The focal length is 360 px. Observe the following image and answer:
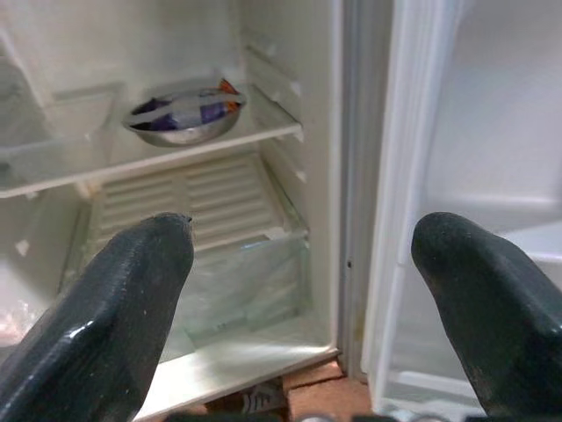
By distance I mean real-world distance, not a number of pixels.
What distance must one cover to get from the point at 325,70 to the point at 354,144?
0.258ft

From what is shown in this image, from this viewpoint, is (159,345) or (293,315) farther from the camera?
(293,315)

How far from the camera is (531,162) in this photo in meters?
0.308

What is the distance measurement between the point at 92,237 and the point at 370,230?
1.442 feet

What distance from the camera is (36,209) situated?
0.507m

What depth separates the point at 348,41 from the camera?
11.89 inches

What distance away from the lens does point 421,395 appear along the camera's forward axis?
0.469 m

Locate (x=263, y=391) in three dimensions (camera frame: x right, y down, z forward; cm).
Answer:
(-4.1, 42.6, 83.9)

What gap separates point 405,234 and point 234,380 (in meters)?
0.453

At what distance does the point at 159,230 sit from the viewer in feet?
0.264

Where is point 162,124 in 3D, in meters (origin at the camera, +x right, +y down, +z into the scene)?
(-0.151, -0.108, 0.461)

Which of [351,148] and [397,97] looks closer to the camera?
[397,97]

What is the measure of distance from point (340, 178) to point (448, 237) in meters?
0.320

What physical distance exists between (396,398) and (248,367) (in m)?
0.266

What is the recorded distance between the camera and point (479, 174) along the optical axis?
325 mm

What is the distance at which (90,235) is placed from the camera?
58.9cm

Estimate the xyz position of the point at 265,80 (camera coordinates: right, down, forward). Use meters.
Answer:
(-0.025, -0.201, 0.565)

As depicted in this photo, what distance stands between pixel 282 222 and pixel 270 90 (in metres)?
0.206

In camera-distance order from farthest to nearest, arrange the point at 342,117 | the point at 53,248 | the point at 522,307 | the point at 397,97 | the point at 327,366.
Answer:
the point at 327,366
the point at 53,248
the point at 342,117
the point at 397,97
the point at 522,307

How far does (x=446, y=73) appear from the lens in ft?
0.792

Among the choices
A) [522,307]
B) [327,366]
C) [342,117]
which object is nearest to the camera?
[522,307]

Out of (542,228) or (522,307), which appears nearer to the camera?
(522,307)

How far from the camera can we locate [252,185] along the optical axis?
657 mm
